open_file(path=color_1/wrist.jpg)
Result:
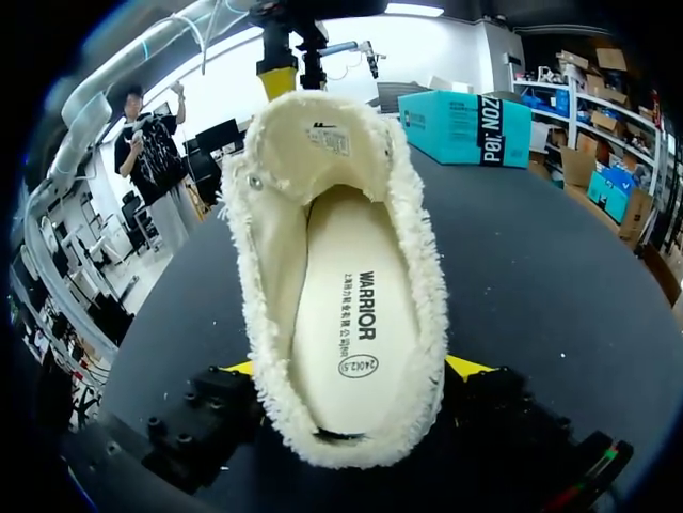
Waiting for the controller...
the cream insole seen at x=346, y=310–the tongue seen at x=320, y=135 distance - 94 mm
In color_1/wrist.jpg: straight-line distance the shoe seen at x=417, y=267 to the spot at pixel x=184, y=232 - 1878 mm
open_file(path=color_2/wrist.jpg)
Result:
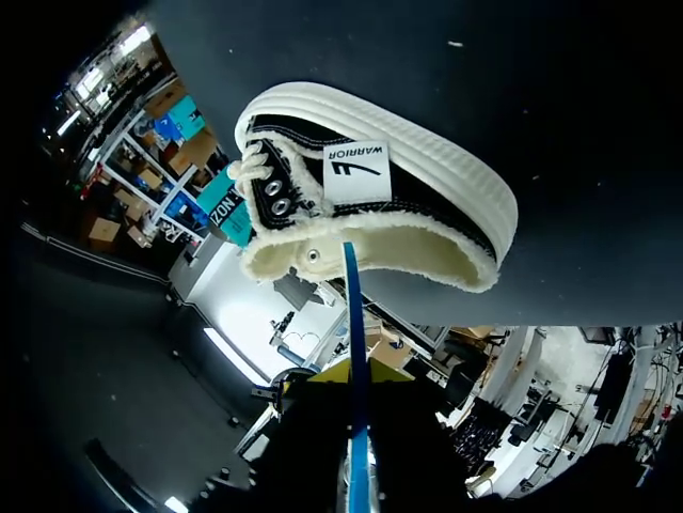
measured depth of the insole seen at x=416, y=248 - 147 mm
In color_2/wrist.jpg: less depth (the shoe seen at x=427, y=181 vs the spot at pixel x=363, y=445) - The spot at pixel x=363, y=445
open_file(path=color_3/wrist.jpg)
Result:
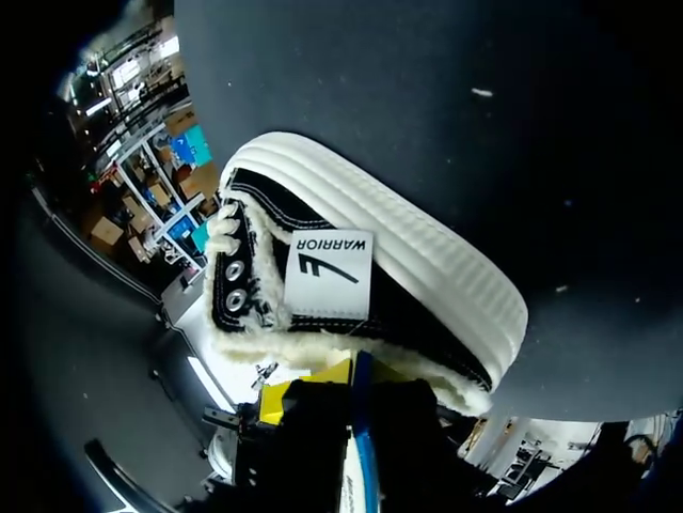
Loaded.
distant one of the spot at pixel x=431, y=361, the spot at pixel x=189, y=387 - The spot at pixel x=189, y=387
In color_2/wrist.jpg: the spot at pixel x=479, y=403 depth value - 1360 mm
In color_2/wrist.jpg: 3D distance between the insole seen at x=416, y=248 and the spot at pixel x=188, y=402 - 4113 mm
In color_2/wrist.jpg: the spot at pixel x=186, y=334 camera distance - 3025 mm
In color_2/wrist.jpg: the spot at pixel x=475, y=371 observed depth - 2009 mm
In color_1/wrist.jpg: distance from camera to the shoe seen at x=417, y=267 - 74 mm
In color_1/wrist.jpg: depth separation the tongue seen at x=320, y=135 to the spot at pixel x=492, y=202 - 131 mm
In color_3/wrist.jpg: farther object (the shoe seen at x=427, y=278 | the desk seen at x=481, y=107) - The shoe
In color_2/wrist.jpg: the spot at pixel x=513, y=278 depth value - 161 mm
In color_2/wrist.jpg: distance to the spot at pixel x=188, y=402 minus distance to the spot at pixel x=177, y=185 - 428 mm
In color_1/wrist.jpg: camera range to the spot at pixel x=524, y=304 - 123 mm
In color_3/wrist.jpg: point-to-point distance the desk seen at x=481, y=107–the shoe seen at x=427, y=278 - 63 mm
